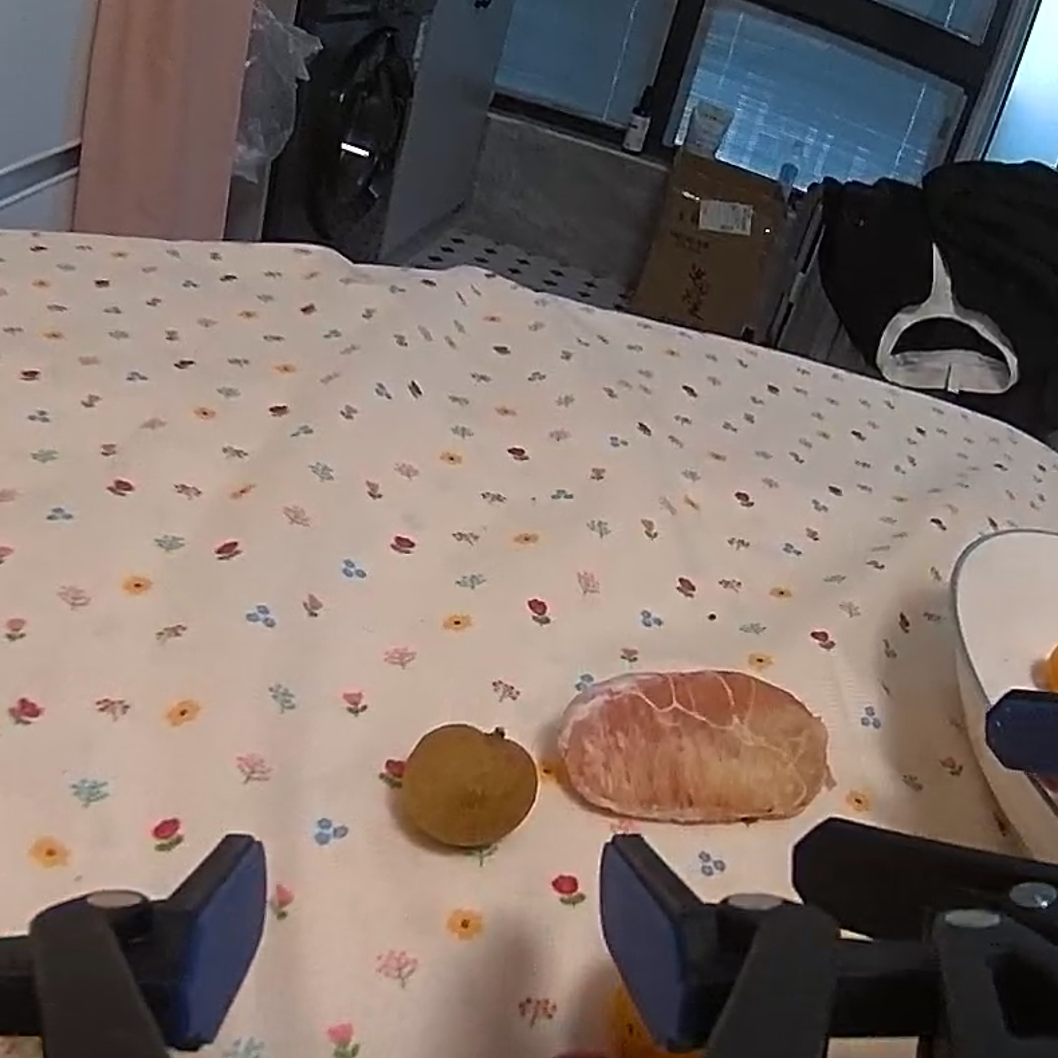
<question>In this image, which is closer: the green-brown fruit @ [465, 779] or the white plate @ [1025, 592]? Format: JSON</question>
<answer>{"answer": "green-brown fruit"}</answer>
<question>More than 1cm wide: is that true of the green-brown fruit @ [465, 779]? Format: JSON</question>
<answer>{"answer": true}</answer>
